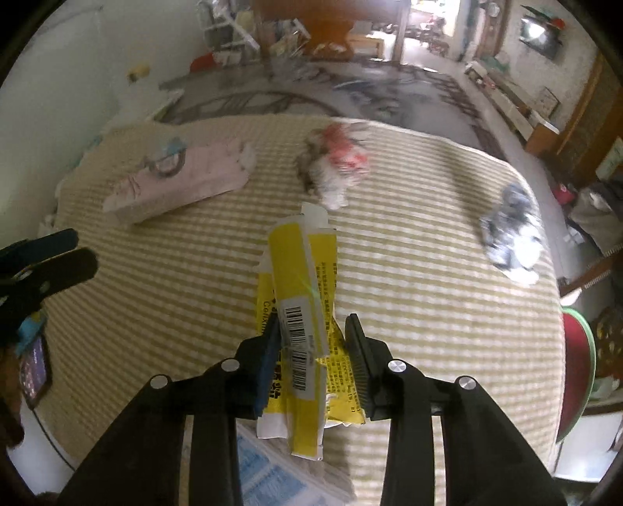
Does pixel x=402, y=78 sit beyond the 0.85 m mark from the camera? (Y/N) N
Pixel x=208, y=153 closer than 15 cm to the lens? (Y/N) N
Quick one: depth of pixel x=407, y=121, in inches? 10.7 in
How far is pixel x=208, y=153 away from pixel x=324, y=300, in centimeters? 18.9 cm
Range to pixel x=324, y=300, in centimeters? 11.1 cm
